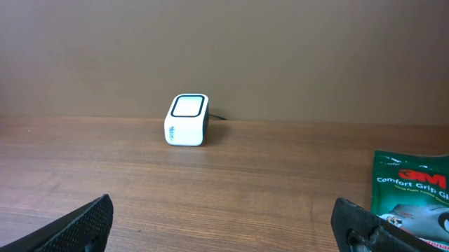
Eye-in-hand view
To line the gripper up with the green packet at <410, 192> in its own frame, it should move 0.278 m to the right and 0.158 m down.
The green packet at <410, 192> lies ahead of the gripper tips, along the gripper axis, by 0.193 m.
